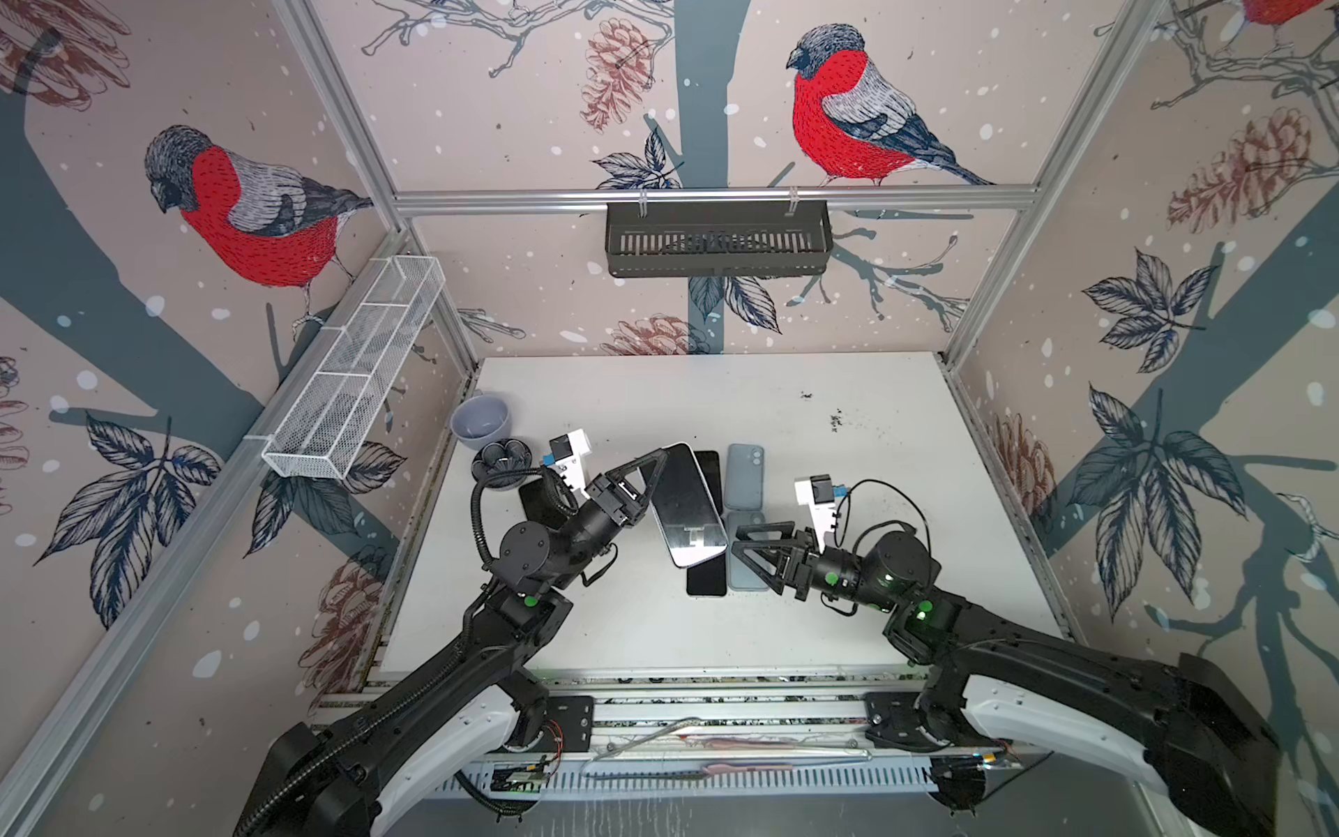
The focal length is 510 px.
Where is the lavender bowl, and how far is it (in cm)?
(478, 420), 108.3 cm
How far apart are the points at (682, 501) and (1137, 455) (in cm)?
68.2
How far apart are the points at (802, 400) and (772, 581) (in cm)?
62.7
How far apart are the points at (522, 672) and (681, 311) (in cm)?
80.3
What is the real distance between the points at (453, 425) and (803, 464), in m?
0.723
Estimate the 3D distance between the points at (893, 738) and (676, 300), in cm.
90.4
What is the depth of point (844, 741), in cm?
73.9
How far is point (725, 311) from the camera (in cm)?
119.9
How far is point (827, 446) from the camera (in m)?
1.081
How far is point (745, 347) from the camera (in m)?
1.278
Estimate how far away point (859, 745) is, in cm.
72.7
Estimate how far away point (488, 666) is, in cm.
52.5
